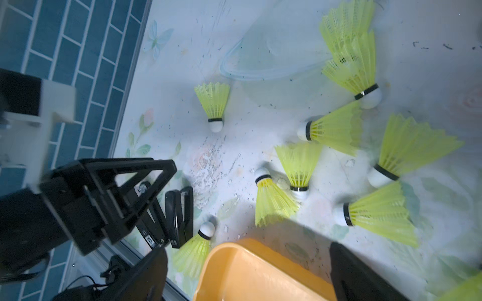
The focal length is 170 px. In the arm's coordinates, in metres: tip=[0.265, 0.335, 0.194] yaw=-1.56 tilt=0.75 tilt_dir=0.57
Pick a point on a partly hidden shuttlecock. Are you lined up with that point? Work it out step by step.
Partly hidden shuttlecock: at (337, 130)
Spot straight below the gripper: (294, 210)
Error right in the image ≈ 0.058 m
Error up in the image ≈ 0.096 m
Image right, in the arm's axes = (cos(yaw), sin(yaw)) = (cos(-1.56), sin(-1.56)) = (0.011, -1.000)
Image up, in the arm's axes = (-sin(yaw), cos(yaw)) = (1.000, 0.011)
Move = error right · image right + error up · image up = 0.058 · (0.011, -1.000) + 0.096 · (1.000, 0.011) = (0.097, -0.057) m
Target = tip + move = (0.265, 0.335) + (0.097, -0.057) = (0.362, 0.278) m
Distance to move = √(0.097² + (-0.057)²) = 0.113 m
Lined up (within 0.02 m)? 0.113 ≥ 0.02, so no
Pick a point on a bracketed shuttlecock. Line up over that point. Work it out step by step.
Bracketed shuttlecock: at (379, 212)
Spot straight below the gripper: (294, 210)
Error right in the image ≈ 0.094 m
Error up in the image ≈ 0.007 m
Image right, in the arm's axes = (cos(yaw), sin(yaw)) = (cos(-1.56), sin(-1.56)) = (0.011, -1.000)
Image up, in the arm's axes = (-sin(yaw), cos(yaw)) = (1.000, 0.011)
Move = error right · image right + error up · image up = 0.094 · (0.011, -1.000) + 0.007 · (1.000, 0.011) = (0.008, -0.094) m
Target = tip + move = (0.265, 0.335) + (0.008, -0.094) = (0.273, 0.241) m
Distance to move = √(0.008² + (-0.094)²) = 0.094 m
Lined up before the move (within 0.02 m)? 0.094 ≥ 0.02, so no
